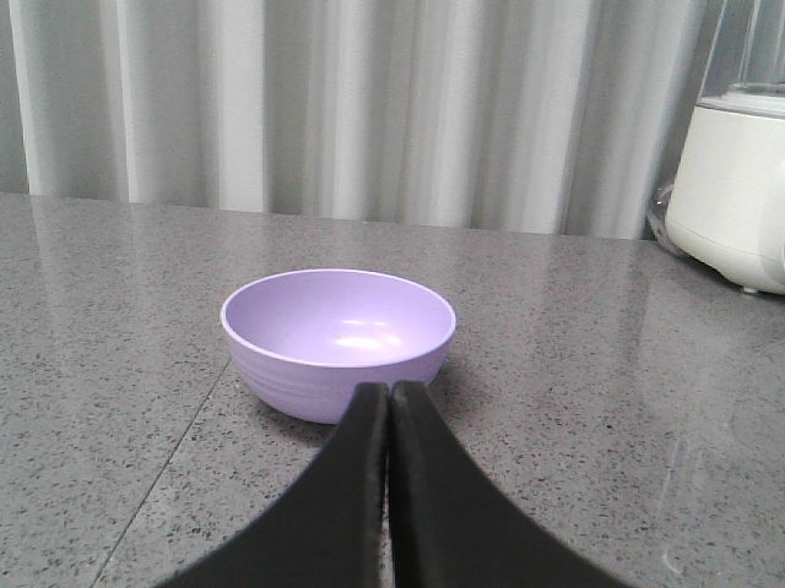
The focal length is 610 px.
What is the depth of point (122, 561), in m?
0.25
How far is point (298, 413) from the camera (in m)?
0.32
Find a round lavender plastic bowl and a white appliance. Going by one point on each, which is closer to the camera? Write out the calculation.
Round lavender plastic bowl: pixel (312, 333), depth ≈ 40.2 cm
White appliance: pixel (726, 207), depth ≈ 58.7 cm
Comparison: 40.2 < 58.7
Closer: round lavender plastic bowl
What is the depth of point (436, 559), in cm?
6.3
